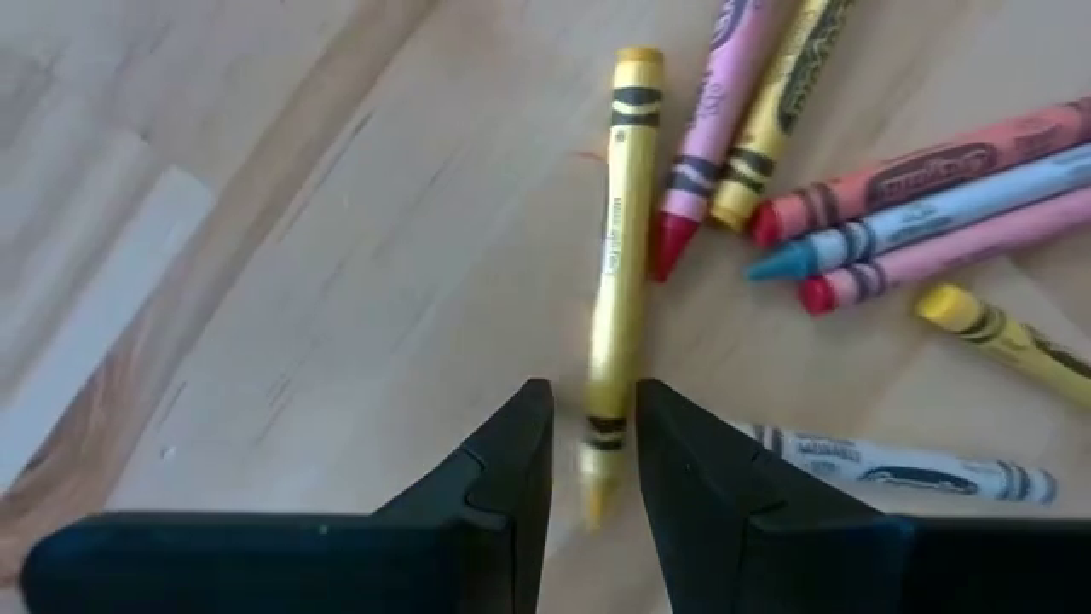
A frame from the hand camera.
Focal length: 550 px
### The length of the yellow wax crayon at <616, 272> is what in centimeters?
9.2 cm.

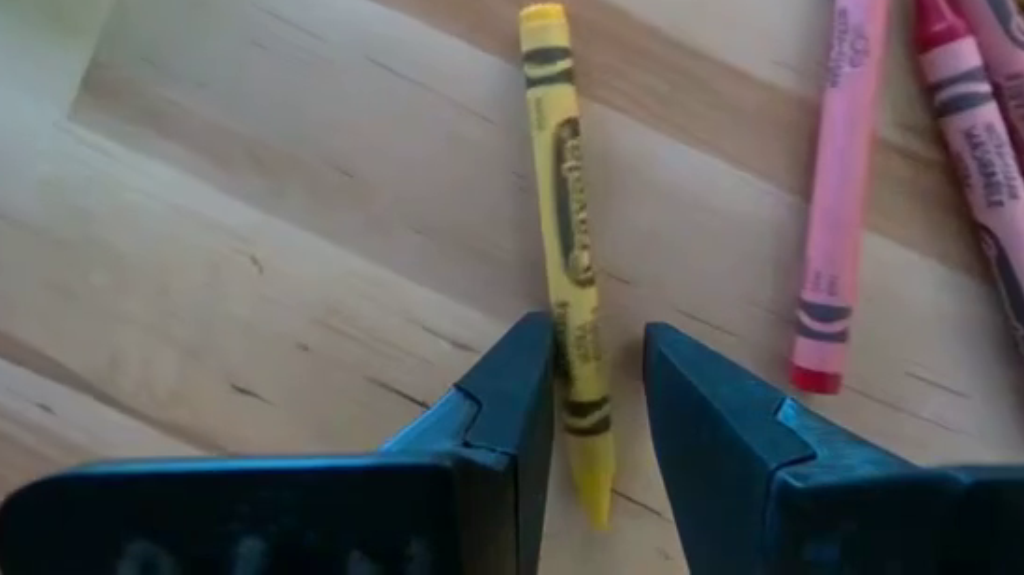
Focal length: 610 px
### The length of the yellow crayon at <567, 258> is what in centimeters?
9.5 cm.

